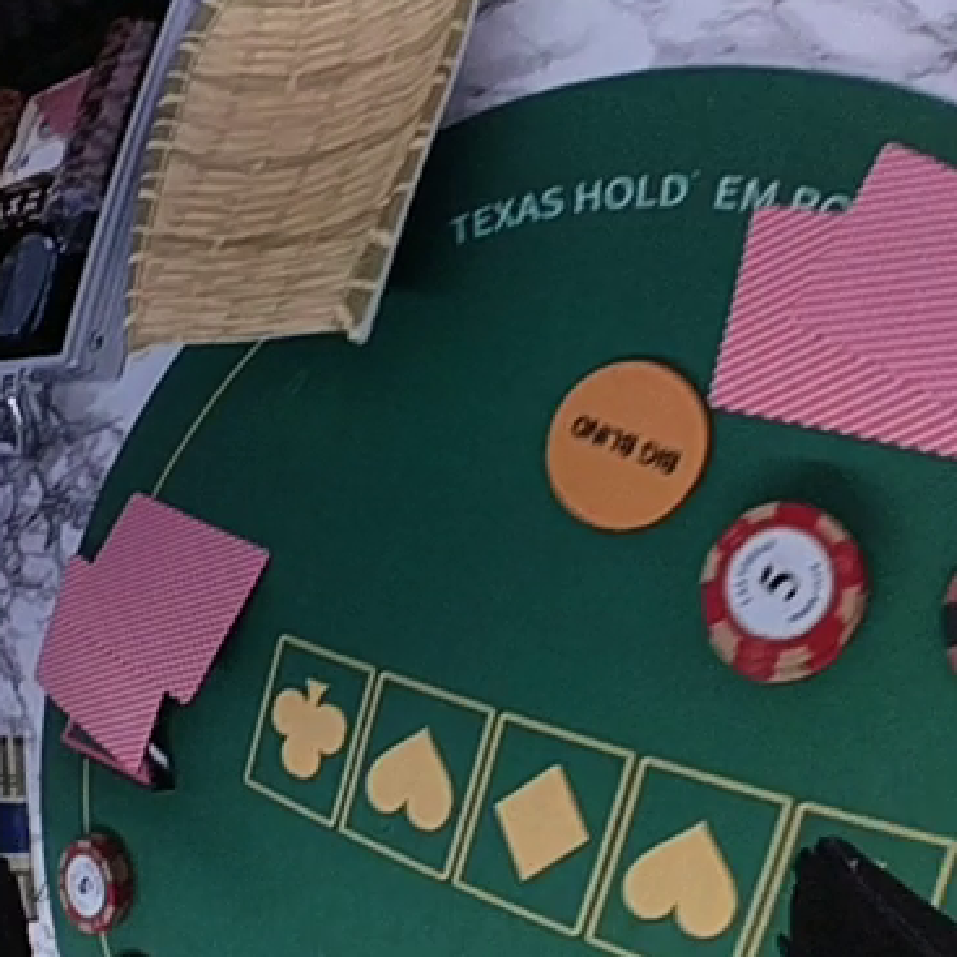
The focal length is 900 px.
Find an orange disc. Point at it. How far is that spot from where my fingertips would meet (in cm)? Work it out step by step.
Where the fingertips would meet: pixel (413, 914), depth ≈ 9.4 cm
Orange disc: pixel (629, 428), depth ≈ 25.0 cm
Forward = object depth - fingertip depth = 25.0 - 9.4 = 15.6 cm
Right of the fingertips ≈ 6.3 cm
Down from the fingertips ≈ -6.1 cm
Total distance = √(forward² + right² + down²) = √(15.6² + 6.3² + (-6.1)²) = 17.9 cm
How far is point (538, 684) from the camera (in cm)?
25.1
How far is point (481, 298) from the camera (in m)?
0.29
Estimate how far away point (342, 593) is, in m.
0.30
